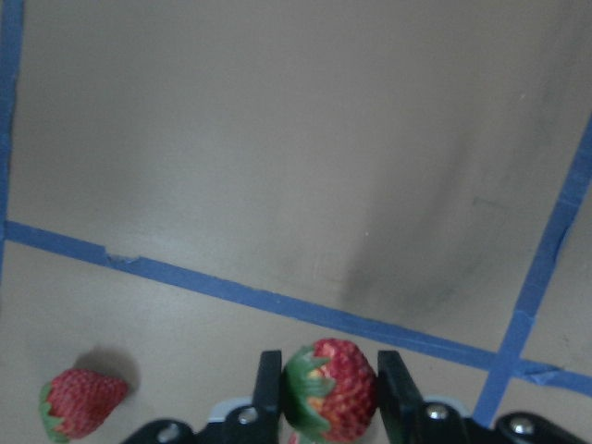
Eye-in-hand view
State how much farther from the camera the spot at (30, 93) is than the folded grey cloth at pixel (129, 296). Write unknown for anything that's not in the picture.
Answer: unknown
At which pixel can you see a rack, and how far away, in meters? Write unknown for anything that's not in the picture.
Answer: unknown
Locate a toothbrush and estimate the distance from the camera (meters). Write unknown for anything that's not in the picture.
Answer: unknown
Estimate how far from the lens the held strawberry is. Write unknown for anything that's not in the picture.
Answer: roughly 0.129m
